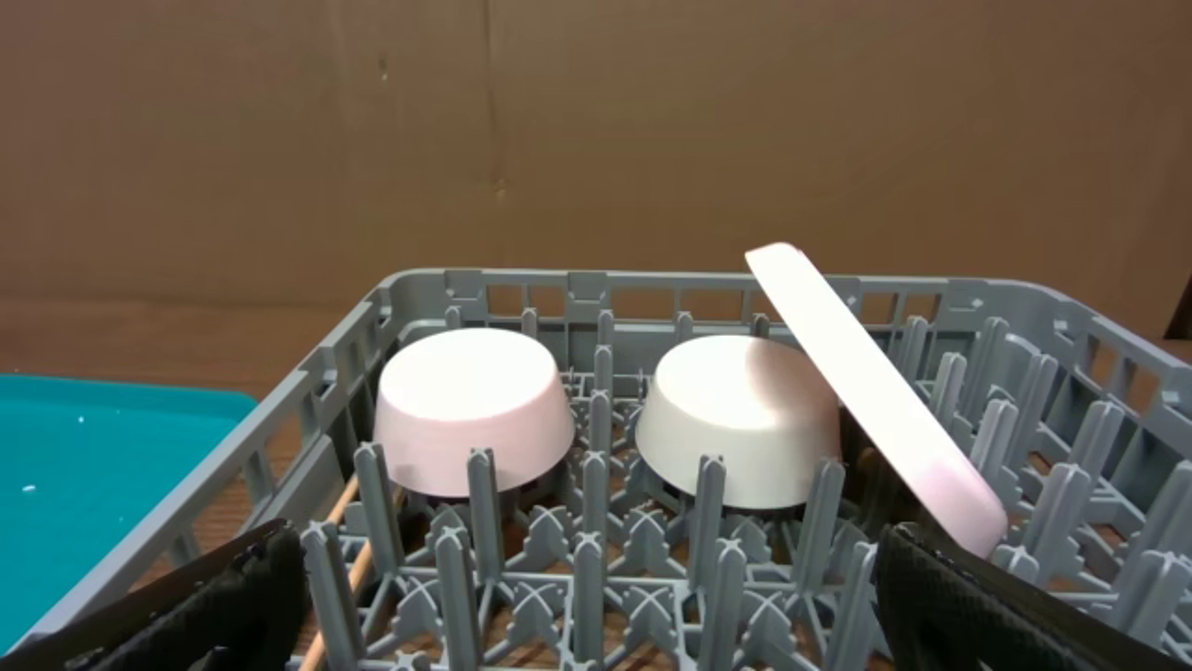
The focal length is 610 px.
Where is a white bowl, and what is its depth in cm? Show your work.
Pixel: (742, 407)
Edges: (651, 393), (838, 450)
Apparent size = √((838 − 651)² + (450 − 393)²) = 195 px
Real size ≈ 10.2 cm
Depth = focal length × real size ÷ apparent size = 610 × 10.2 ÷ 195 = 31.9 cm
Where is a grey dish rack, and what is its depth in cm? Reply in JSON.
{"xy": [643, 569], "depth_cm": 32.8}
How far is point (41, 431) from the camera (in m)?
0.44
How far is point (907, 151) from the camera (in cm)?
56.3
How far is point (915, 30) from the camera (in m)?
0.52
